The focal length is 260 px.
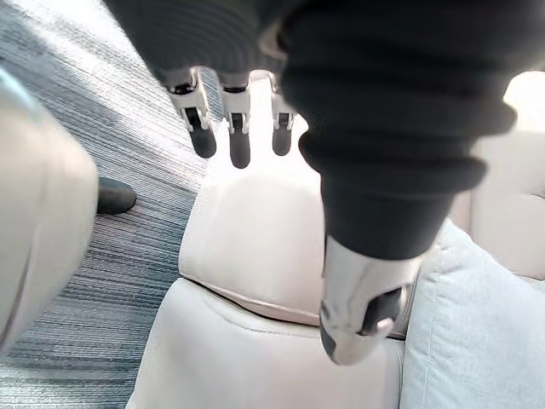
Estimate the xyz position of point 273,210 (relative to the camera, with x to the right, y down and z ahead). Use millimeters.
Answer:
(-7, -1, 307)

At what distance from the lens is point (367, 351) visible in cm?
9.4

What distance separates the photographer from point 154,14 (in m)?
0.06

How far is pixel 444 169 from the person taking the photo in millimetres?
59

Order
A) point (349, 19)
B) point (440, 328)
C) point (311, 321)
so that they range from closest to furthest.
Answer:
point (349, 19) → point (311, 321) → point (440, 328)

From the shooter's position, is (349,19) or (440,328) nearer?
(349,19)

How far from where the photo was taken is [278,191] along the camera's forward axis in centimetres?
31.2

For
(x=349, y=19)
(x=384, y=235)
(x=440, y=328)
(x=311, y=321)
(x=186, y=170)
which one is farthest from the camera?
(x=186, y=170)

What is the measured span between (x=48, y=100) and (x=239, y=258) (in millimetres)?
470

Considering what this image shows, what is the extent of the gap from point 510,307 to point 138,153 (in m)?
0.68

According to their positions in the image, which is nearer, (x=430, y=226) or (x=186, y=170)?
(x=430, y=226)

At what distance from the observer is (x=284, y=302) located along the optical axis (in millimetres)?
280

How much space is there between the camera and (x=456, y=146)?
5.7 cm

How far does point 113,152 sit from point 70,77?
0.15 metres

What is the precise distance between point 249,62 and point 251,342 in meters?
0.28

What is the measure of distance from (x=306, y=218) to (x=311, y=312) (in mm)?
103

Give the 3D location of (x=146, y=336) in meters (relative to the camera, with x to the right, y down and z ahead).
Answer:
(-0.276, 0.258, 0.537)

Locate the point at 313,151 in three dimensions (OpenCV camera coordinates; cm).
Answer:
(0.9, -1.6, 6.7)

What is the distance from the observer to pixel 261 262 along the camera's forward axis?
29.6 centimetres

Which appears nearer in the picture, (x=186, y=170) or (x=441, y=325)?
(x=441, y=325)

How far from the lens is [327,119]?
6.1 centimetres

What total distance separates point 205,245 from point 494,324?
1.316ft

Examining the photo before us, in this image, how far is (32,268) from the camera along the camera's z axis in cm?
20.1
